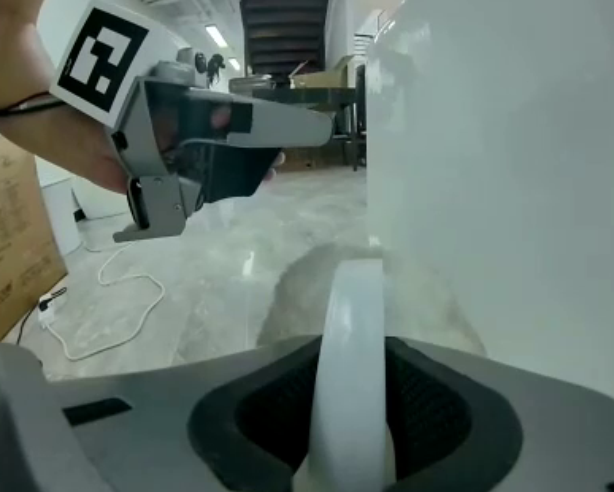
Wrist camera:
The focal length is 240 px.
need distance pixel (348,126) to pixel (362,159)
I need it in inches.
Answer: 19.4 in
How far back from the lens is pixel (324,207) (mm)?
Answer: 1391 mm
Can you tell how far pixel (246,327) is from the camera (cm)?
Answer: 59.2 cm
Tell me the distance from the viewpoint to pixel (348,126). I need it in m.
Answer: 2.792 m
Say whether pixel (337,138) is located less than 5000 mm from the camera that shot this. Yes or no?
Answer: yes
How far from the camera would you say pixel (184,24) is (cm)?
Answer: 318.5 cm
